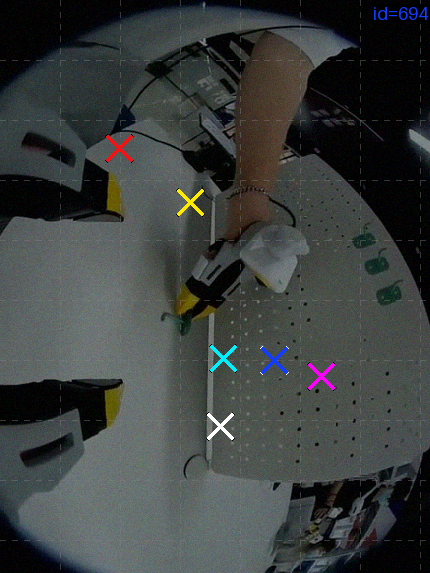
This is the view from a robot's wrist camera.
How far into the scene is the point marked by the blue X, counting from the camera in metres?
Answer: 0.256
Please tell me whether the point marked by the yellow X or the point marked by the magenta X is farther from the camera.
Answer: point marked by the yellow X
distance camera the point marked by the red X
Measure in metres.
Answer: 0.257
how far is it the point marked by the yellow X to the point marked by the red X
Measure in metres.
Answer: 0.226
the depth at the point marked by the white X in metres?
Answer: 0.255
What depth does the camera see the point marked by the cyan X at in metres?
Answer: 0.308
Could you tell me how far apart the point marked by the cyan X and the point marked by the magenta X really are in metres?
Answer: 0.164
